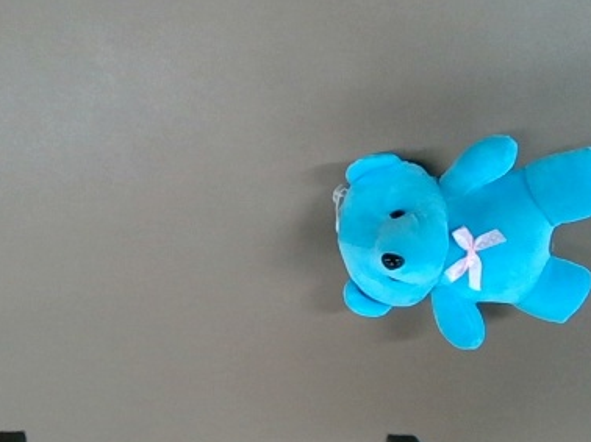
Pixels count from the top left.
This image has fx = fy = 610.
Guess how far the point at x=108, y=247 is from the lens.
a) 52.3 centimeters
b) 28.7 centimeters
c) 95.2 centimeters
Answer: a) 52.3 centimeters
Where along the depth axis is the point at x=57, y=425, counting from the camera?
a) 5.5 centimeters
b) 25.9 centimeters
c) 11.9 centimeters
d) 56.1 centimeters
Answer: d) 56.1 centimeters
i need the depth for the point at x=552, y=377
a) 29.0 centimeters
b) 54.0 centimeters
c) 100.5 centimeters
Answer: b) 54.0 centimeters
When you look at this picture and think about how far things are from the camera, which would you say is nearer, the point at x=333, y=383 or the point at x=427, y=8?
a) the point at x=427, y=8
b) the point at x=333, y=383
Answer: a) the point at x=427, y=8
